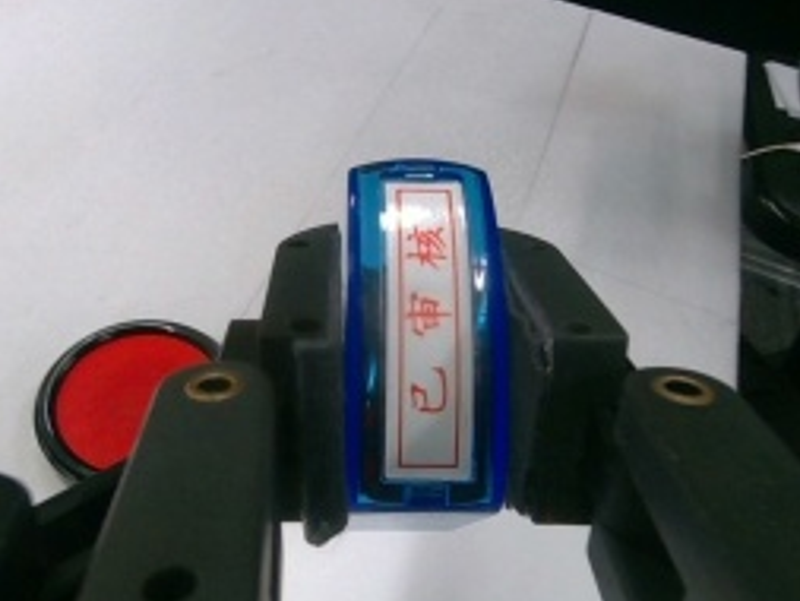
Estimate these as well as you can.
**Question:** Quick question, how long is the blue translucent plastic stamp?
(A) 0.080m
(B) 0.148m
(C) 0.276m
(D) 0.043m
**Answer:** D

